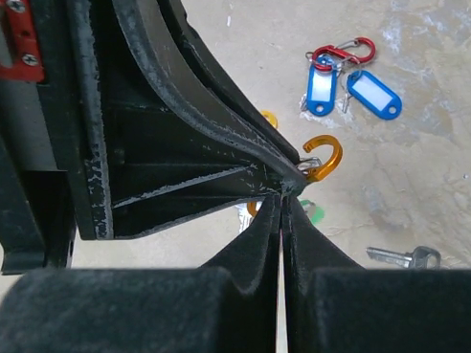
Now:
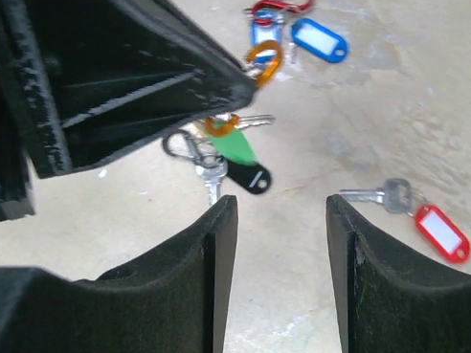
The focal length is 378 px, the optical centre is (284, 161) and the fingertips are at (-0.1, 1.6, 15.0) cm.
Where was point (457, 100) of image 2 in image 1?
out of view
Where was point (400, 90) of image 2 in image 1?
[447, 158]
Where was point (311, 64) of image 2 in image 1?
[362, 116]
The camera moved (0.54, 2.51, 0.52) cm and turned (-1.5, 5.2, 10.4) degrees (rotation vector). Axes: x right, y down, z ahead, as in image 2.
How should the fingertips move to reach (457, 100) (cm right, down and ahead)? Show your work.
Match in image 1: out of view, so can't triangulate
Estimated depth ~ 28.2 cm
Right of the camera ~ 13.1 cm
Down from the camera ~ -4.6 cm
From the fingertips = (right, down, depth) - fingertips = (13.1, -4.6, 28.2) - (-0.1, 1.6, 15.0) = (13.2, -6.2, 13.2) cm
Between the fingers? no
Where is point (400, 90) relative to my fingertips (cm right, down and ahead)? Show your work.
Match in image 1: (447, 158)
Lens distortion: small
Without the rotation = (447, 158) rotated by (1.5, -5.2, -10.4) degrees = (404, 123)
Shift in y = 123 - 90 = 33 px
Pixels from centre = 123 - 161 = -38 px
Depth = (focal length * move down - pixels from centre * move ahead) / shift = (378 * 2.51 - (-38) * 0.52) / 33 = (948.78 - (-19.76)) / 33 = 968.54 / 33 = 29.3 cm
Right of the camera = (x - centre x) * depth / focal length = (400 - 284) * 29.3 / 378 = 9.0 cm
Down from the camera = (y - centre y) * depth / focal length = (90 - 161) * 29.3 / 378 = -5.5 cm
From the fingertips = (right, down, depth) - fingertips = (9.0, -5.5, 29.3) - (-0.1, 1.6, 15.0) = (9.1, -7.1, 14.3) cm
Between the fingers? no
